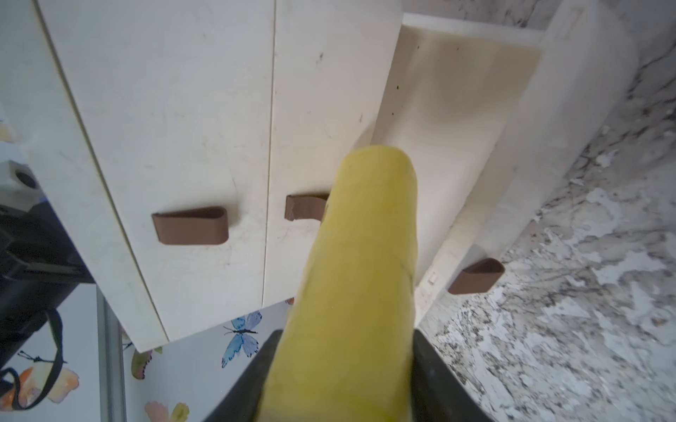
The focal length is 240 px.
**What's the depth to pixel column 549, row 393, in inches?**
6.7 inches

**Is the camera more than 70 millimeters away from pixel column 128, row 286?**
yes

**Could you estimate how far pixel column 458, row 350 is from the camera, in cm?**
22.9 centimeters

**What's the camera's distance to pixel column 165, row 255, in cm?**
14.7 centimeters

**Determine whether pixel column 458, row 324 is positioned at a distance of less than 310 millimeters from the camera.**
yes

